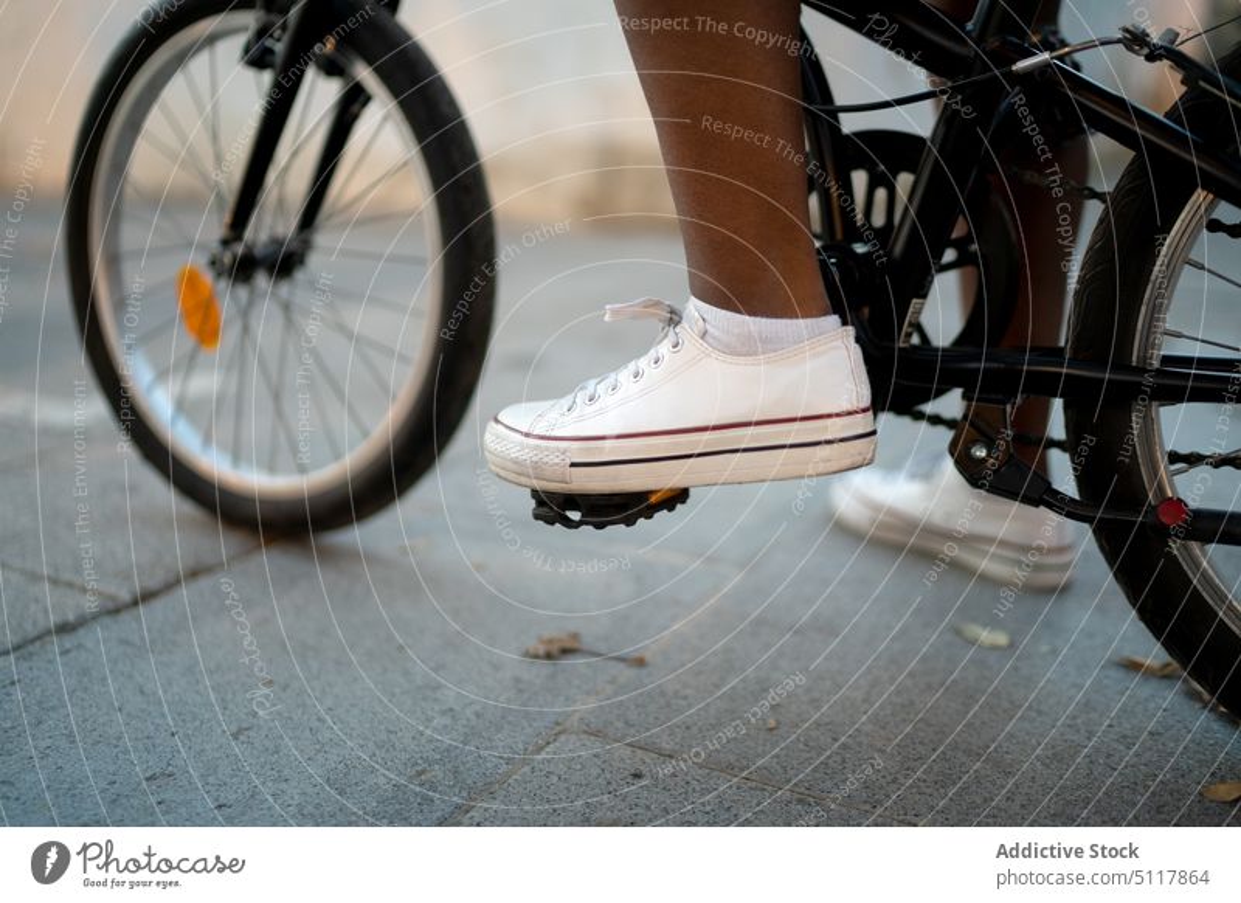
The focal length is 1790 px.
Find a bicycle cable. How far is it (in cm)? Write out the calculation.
Pixel: (970, 81)
Endpoints: (812, 109), (1122, 38)
Apparent span = √((1122 - 812)² + (109 - 38)²) = 318 px
Physical span ≈ 20.1 cm
Distance from the camera = focal length × physical span / apparent span = 1790 × 20.1 / 318 = 113.1 cm
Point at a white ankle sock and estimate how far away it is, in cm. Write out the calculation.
Pixel: (757, 329)
Endpoints: (687, 311), (838, 328)
Apparent span = √((838 - 687)² + (328 - 311)²) = 152 px
Physical span ≈ 9.9 cm
Distance from the camera = focal length × physical span / apparent span = 1790 × 9.9 / 152 = 116.6 cm
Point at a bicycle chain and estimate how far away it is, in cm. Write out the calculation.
Pixel: (1016, 436)
Endpoints: (900, 413), (1068, 447)
Apparent span = √((1068 - 900)² + (447 - 413)²) = 171 px
Physical span ≈ 11.6 cm
Distance from the camera = focal length × physical span / apparent span = 1790 × 11.6 / 171 = 121.4 cm
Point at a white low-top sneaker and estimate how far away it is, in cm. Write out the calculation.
Pixel: (692, 416)
Endpoints: (484, 441), (869, 394)
Apparent span = √((869 - 484)² + (441 - 394)²) = 388 px
Physical span ≈ 25.5 cm
Distance from the camera = focal length × physical span / apparent span = 1790 × 25.5 / 388 = 117.6 cm
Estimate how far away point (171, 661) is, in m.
1.314
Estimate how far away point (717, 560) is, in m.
1.554
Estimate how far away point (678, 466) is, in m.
1.179
